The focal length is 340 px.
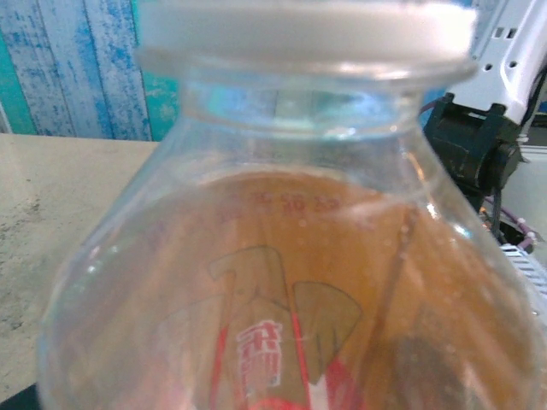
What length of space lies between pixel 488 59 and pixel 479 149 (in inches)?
3.24

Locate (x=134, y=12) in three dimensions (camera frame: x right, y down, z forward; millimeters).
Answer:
(-240, -329, 563)

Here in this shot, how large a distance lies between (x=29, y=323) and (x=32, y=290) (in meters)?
0.039

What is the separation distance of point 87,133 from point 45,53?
155 millimetres

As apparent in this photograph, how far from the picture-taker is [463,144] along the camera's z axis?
0.316 metres

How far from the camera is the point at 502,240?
0.389m

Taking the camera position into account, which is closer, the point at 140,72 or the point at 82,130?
the point at 140,72

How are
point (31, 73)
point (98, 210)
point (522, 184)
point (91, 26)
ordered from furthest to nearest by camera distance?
point (31, 73) > point (91, 26) > point (522, 184) > point (98, 210)

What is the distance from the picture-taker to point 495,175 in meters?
0.314

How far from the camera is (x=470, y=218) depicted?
361 millimetres

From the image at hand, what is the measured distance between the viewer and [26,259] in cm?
32.9

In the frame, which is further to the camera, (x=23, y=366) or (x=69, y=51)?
(x=69, y=51)

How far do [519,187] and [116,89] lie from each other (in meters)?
0.724

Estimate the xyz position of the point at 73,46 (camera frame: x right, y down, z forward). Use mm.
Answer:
(-364, -287, 596)

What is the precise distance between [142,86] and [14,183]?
0.917 feet

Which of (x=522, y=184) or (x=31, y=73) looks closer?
(x=522, y=184)

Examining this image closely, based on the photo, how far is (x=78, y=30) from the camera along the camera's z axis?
1.909 feet

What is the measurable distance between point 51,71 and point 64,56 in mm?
42

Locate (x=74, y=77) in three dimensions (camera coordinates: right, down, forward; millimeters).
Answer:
(-378, -242, 623)

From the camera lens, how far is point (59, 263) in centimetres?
32.5

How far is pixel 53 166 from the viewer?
507 millimetres

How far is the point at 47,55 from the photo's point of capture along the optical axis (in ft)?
1.987

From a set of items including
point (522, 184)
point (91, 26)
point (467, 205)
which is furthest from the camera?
point (91, 26)
